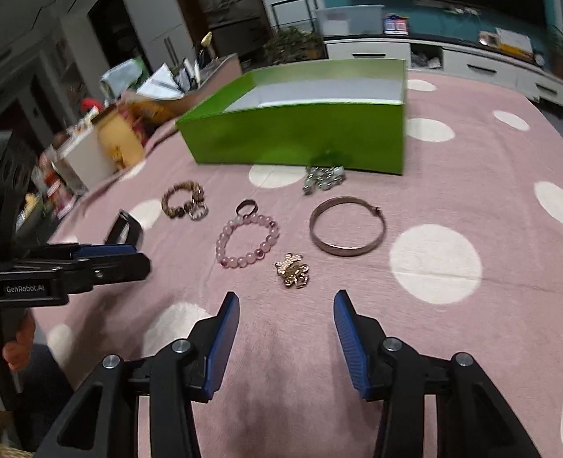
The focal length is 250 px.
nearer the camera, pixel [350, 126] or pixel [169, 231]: pixel [350, 126]
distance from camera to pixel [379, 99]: 34.5 cm
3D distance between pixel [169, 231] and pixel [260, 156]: 13.4 cm
